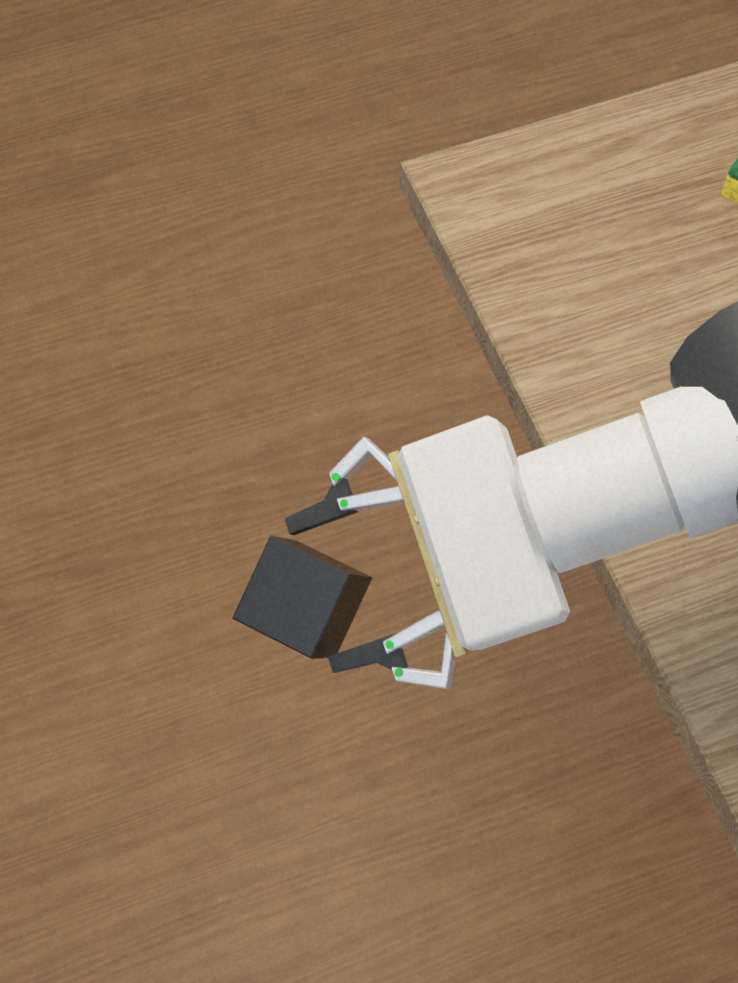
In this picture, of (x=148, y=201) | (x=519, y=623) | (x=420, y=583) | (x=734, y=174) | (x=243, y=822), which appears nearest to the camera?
(x=519, y=623)

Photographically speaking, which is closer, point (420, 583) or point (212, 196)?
point (420, 583)

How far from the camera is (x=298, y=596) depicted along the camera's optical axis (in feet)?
2.48

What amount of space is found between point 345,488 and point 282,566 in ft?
0.18

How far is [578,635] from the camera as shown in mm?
1767

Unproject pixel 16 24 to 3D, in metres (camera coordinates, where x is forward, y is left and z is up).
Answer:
(2.239, 0.541, 0.718)

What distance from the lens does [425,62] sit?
220.4 centimetres

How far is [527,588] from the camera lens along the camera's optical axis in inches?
28.74

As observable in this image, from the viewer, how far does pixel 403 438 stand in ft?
6.22

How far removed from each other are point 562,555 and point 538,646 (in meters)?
1.05

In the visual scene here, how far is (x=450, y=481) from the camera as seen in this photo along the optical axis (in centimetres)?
74.5

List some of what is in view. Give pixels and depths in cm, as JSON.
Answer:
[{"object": "block", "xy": [302, 598], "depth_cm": 75.5}]

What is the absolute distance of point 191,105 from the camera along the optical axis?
2163 mm

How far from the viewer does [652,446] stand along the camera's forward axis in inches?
28.07

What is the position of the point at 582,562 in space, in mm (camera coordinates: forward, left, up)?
(737, -108, -36)

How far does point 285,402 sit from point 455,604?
1.21 meters

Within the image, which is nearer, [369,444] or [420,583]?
[369,444]

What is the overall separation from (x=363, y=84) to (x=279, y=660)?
927 mm
